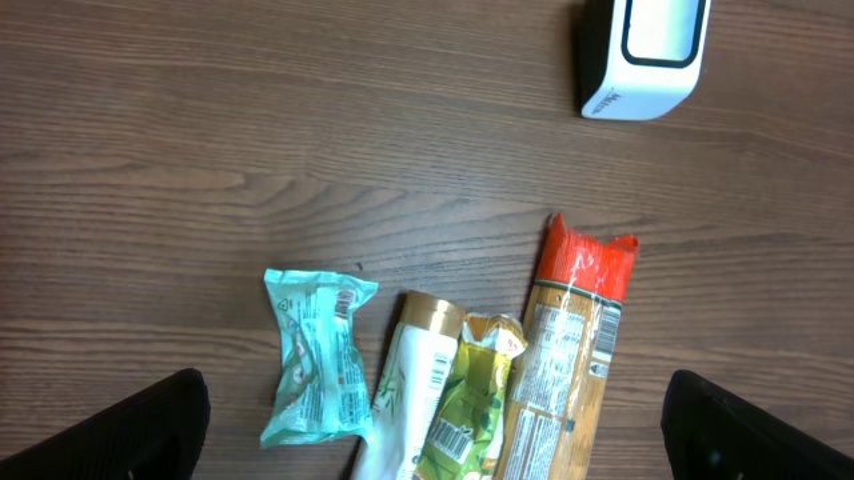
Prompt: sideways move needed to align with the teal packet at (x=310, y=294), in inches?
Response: left by 3.4

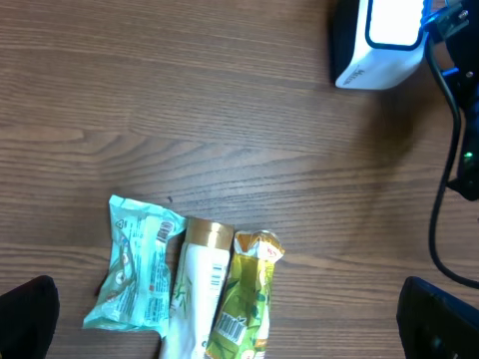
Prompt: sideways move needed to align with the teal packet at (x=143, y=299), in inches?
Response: left by 3.0

